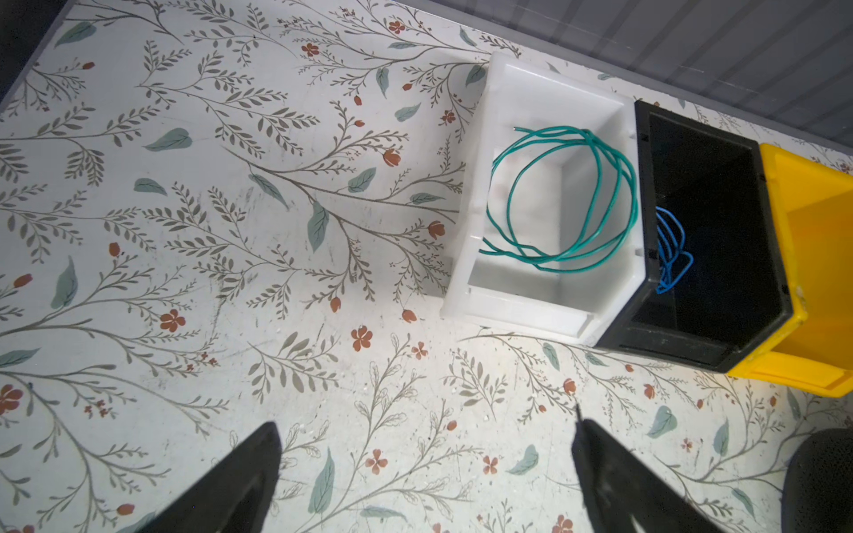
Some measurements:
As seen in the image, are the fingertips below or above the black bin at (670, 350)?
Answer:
The fingertips appear below the black bin at (670, 350) in the image.
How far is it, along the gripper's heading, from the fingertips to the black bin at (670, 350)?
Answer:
The axial distance from the jaws to the black bin at (670, 350) is 11.9 cm.
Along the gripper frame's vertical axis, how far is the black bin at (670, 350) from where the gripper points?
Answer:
The TCP, moving up or down in the gripper's frame to center on the black bin at (670, 350), needs to go 7.3 cm down.
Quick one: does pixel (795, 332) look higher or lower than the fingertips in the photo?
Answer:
In the photo, pixel (795, 332) appears higher than the fingertips.
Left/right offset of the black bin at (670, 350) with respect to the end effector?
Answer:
The left-right offset of the black bin at (670, 350) with respect to the end effector is 19.4 cm to the right.
